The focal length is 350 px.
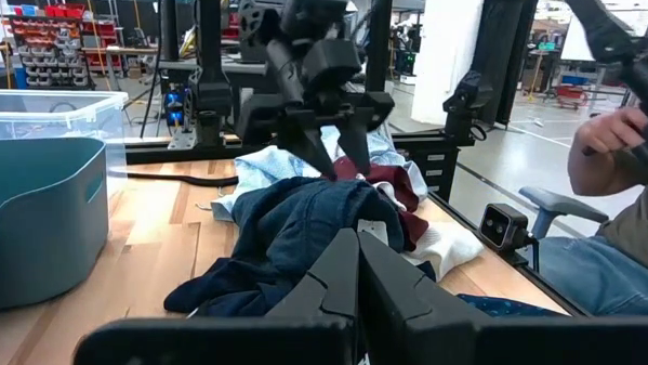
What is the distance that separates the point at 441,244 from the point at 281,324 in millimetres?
410

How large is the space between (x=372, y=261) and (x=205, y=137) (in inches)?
32.25

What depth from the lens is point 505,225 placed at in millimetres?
460

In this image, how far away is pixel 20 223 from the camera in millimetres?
310

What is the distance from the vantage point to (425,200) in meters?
0.64

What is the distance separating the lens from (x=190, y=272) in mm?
422

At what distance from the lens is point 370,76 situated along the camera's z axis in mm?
885

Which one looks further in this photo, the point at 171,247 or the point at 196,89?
the point at 196,89

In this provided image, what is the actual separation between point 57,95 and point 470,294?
2.343 feet

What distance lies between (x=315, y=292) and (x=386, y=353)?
0.071 feet

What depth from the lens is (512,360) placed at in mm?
36

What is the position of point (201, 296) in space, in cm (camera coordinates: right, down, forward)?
(-11.9, 11.0, 33.8)

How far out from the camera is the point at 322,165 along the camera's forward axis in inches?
14.55

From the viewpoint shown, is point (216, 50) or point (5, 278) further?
point (216, 50)

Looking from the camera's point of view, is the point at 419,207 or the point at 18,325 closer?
the point at 18,325

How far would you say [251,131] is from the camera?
36.0 centimetres

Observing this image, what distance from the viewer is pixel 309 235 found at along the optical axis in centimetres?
32.5

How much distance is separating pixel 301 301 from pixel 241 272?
1.007 feet

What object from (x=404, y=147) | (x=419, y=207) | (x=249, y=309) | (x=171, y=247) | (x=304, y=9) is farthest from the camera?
(x=404, y=147)

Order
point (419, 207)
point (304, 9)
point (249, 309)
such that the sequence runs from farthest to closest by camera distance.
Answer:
point (419, 207) > point (304, 9) > point (249, 309)

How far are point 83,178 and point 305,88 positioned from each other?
0.841ft

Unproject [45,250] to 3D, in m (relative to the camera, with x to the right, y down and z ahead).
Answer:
(-0.270, 0.066, 0.336)

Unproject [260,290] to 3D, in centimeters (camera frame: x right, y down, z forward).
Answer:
(-5.8, 9.8, 31.5)
